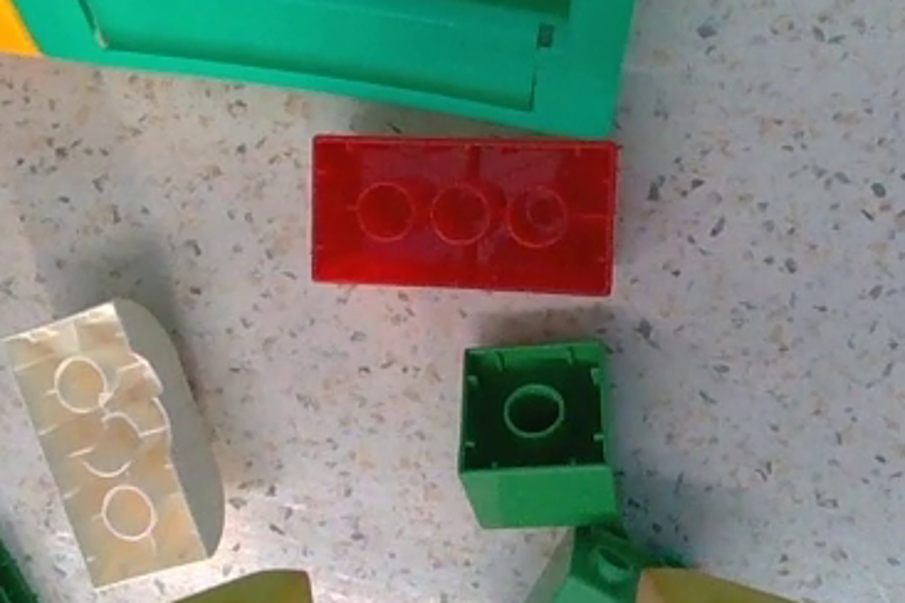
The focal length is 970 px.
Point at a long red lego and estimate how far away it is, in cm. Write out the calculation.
Pixel: (480, 213)
Edges: (312, 205), (611, 219)
Size in pixels = sqrt((611 - 312)**2 + (219 - 205)**2) = 299 px
Actual size ~ 6.3 cm
Depth = focal length * actual size / size in pixels = 970 * 6.3 / 299 = 20.4 cm
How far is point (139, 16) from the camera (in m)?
0.19
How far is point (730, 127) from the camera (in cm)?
21.3
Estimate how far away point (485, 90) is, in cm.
18.8
